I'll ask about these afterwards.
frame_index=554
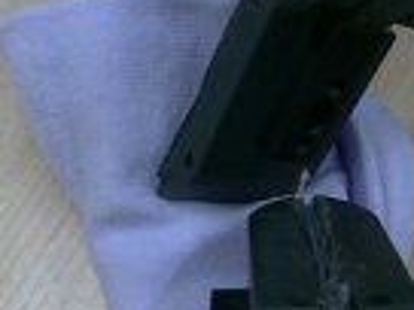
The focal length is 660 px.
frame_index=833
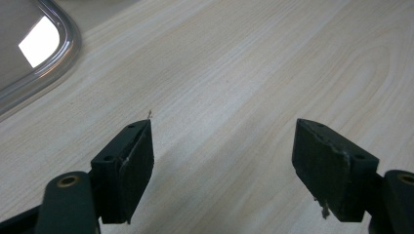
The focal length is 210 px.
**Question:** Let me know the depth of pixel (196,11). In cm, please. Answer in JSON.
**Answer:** {"result_cm": 17.2}

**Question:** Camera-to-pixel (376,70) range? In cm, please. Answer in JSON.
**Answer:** {"result_cm": 16.1}

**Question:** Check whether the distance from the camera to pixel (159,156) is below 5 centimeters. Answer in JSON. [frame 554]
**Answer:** {"result": false}

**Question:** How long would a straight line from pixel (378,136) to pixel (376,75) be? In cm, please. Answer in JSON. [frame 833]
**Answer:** {"result_cm": 5.2}

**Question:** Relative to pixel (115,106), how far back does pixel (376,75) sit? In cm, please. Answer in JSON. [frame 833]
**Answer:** {"result_cm": 2.5}

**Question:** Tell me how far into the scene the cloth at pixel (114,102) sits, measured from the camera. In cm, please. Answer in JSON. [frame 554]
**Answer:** {"result_cm": 11.2}

